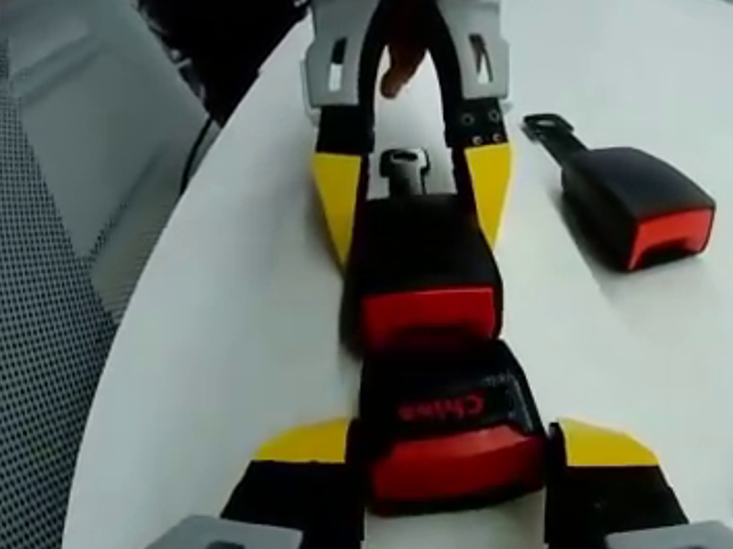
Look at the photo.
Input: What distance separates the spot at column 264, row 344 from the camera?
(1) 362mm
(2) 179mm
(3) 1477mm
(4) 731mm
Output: (2) 179mm
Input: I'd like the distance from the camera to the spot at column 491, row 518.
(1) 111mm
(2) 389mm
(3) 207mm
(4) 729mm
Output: (1) 111mm
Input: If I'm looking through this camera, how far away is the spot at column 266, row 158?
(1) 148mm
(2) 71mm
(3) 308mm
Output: (3) 308mm
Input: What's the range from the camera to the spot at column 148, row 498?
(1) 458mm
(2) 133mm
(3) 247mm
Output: (2) 133mm
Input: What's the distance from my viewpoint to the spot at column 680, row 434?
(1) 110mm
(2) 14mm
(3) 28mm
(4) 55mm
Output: (1) 110mm
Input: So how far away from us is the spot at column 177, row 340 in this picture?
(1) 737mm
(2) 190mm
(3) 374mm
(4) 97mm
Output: (2) 190mm
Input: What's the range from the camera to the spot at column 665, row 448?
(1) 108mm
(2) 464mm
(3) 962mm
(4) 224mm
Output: (1) 108mm
